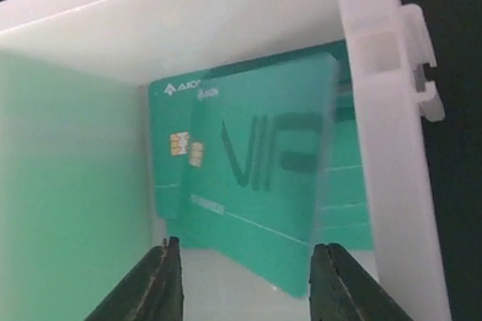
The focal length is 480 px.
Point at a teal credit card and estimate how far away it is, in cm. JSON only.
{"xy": [252, 188], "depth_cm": 16.9}
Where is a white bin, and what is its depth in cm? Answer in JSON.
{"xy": [55, 63], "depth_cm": 15.5}
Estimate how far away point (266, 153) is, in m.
0.17
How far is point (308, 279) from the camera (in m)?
0.16
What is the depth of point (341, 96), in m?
0.16
